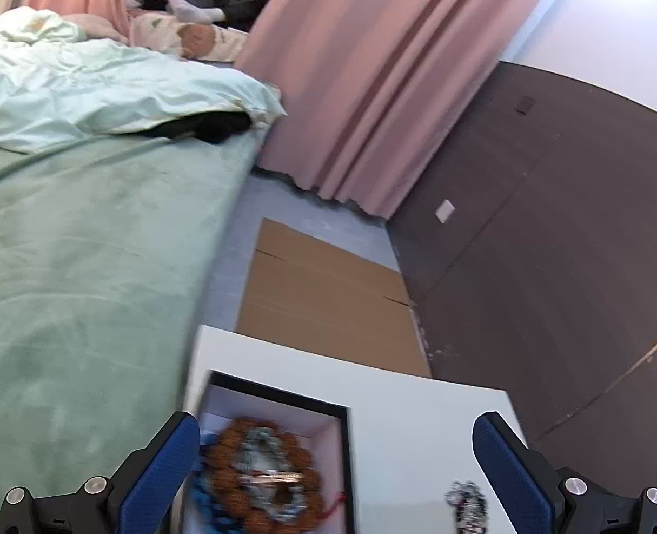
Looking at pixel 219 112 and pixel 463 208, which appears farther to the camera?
pixel 463 208

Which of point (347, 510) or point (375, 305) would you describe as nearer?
point (347, 510)

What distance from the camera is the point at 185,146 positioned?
0.562 meters

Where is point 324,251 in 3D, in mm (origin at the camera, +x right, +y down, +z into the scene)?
(-18, -65, 1380)

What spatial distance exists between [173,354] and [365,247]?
4.512 feet

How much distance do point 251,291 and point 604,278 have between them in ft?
3.297

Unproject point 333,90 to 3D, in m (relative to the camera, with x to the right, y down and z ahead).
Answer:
(0.021, -0.820, 1.380)

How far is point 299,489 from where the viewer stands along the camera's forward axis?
0.605 ft

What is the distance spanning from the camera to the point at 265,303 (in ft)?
3.266

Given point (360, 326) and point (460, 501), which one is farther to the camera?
point (360, 326)

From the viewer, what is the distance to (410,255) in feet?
5.022

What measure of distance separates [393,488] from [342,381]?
118 millimetres

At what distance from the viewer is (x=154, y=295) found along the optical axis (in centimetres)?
28.7

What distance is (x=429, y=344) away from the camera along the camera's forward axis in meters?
1.173

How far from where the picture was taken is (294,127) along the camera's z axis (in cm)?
147.8

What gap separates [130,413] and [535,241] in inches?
41.65

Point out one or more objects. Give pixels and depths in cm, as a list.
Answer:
- box [347,482]: 18.2 cm
- brooch [272,478]: 17.8 cm

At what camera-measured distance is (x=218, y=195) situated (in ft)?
1.616
